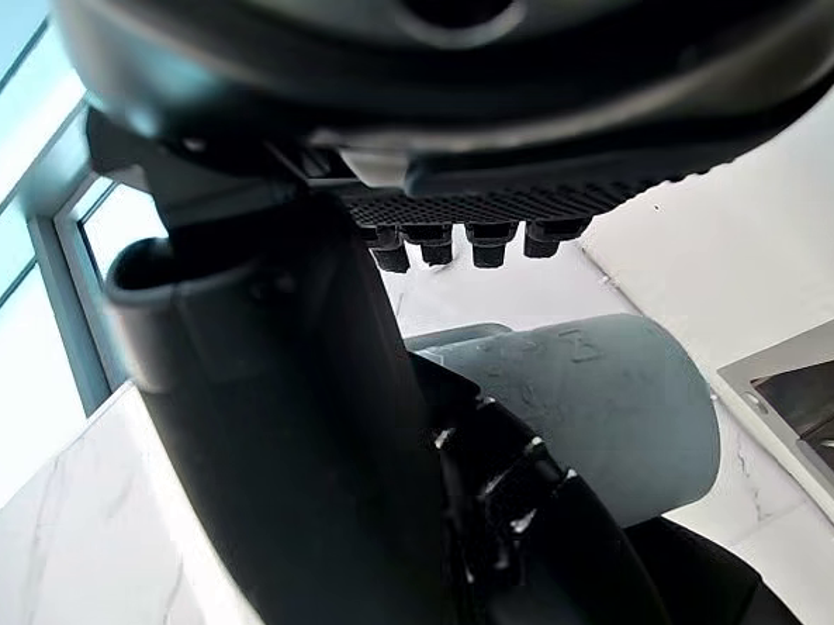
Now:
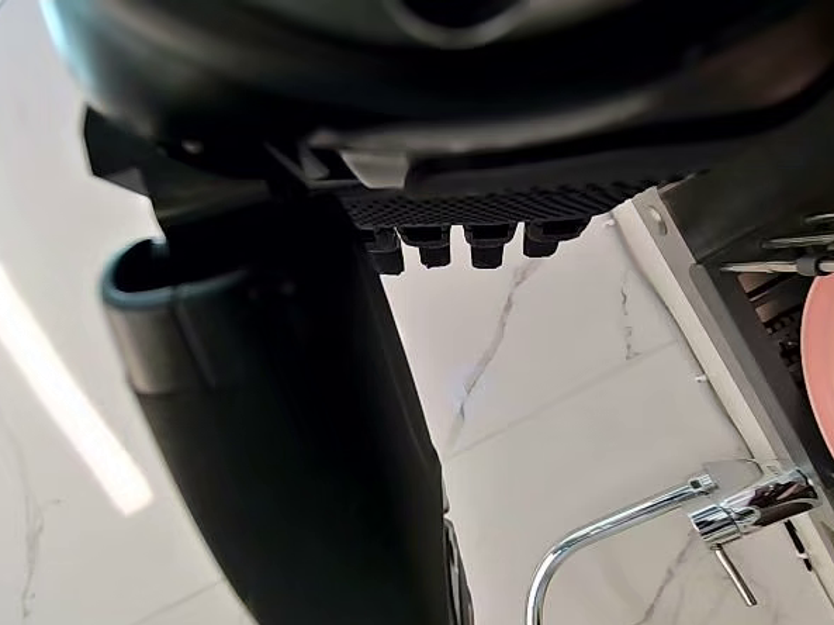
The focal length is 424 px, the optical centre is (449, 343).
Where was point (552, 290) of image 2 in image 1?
hidden
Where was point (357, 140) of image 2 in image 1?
on the gripper
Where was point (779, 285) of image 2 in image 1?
out of view
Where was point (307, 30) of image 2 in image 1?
on the gripper
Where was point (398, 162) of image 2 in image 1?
on the gripper
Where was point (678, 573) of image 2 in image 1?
out of view
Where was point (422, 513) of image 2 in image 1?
on the gripper
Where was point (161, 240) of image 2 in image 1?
on the gripper
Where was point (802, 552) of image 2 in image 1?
out of view
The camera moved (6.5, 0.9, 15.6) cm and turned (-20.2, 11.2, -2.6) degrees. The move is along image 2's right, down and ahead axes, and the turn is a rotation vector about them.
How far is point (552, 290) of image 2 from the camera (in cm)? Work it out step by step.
Match in image 1: hidden, so can't triangulate
Estimated depth ≈ 48.4 cm
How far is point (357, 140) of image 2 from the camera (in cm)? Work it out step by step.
Match in image 1: it moves with the camera, so can't triangulate
Estimated depth ≈ 5.0 cm
